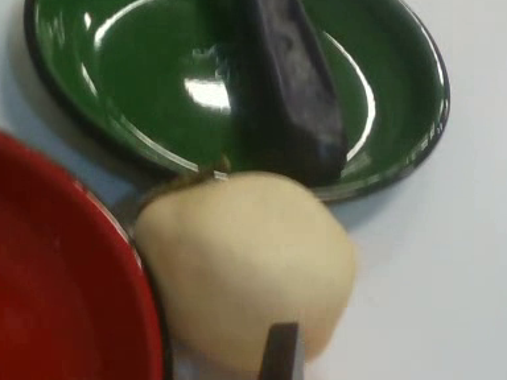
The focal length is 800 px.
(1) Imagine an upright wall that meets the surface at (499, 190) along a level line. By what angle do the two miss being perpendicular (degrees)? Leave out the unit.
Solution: 0
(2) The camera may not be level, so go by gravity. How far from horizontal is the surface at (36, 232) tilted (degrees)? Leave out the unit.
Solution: 46
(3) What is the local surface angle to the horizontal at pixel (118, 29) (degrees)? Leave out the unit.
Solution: 10
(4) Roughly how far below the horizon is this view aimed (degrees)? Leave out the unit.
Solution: 47
